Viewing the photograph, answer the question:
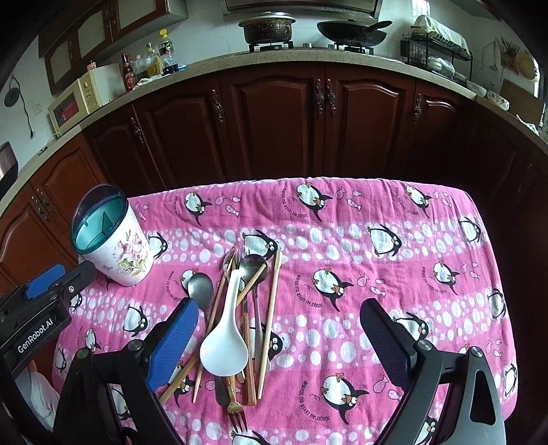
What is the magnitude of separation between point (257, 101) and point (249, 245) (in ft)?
2.160

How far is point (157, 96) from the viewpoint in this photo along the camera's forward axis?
613 mm

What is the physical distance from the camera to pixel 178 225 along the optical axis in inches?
13.56

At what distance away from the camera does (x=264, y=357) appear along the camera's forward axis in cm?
21.5

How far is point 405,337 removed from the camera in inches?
2.76

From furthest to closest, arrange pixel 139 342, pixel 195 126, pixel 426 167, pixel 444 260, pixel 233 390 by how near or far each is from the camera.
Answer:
1. pixel 426 167
2. pixel 195 126
3. pixel 444 260
4. pixel 233 390
5. pixel 139 342

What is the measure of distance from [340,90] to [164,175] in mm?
902

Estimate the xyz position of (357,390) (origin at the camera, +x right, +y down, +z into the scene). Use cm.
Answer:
(8.9, 16.2, 17.8)

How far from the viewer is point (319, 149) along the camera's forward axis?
0.846 metres

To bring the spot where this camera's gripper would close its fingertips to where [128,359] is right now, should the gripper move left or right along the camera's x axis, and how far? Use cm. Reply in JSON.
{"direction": "left", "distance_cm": 5.8}

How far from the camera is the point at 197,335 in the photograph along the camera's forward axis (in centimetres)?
23.9

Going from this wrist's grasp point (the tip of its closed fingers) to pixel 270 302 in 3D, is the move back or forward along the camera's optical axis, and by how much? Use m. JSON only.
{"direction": "forward", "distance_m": 0.130}

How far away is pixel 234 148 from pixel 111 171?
73.0cm

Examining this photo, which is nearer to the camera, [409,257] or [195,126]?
[409,257]

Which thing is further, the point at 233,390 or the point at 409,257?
the point at 409,257

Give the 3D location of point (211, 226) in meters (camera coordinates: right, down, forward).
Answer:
(-0.106, -0.028, 0.335)

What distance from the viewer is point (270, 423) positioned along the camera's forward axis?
16.5 centimetres

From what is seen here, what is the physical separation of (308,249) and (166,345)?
25.2 cm

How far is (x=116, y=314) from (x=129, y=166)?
934 millimetres

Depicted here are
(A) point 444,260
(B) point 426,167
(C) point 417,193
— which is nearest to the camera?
(A) point 444,260

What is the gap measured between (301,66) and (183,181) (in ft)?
2.524

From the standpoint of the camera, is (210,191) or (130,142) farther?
(130,142)

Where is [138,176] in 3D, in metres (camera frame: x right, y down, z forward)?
(-0.729, -0.356, 0.908)

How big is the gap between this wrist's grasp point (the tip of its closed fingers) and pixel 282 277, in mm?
157

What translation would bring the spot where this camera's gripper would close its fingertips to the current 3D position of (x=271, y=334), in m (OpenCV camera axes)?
(-0.007, 0.073, 0.106)

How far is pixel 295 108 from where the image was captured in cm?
70.6

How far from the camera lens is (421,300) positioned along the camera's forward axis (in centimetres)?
23.2
